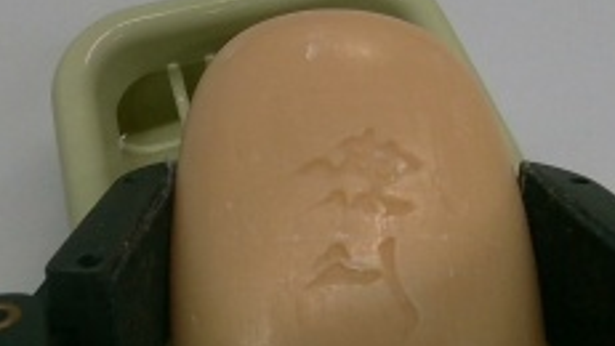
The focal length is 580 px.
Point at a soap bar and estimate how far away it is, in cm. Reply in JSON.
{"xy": [355, 315], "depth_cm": 7.2}
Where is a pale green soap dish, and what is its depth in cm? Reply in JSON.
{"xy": [137, 59], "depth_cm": 12.5}
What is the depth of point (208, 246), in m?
0.08
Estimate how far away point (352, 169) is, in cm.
8.0
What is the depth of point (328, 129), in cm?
8.3
